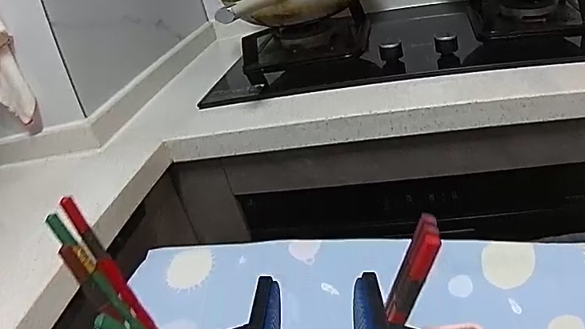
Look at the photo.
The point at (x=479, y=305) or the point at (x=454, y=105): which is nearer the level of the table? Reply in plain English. The point at (x=479, y=305) is lower.
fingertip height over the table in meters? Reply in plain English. The tips are 0.25 m up.
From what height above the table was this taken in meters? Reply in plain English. The camera is at 0.35 m.
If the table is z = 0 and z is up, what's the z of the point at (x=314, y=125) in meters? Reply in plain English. Its height is 0.04 m.
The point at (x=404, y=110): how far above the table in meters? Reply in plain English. It's 0.05 m up.
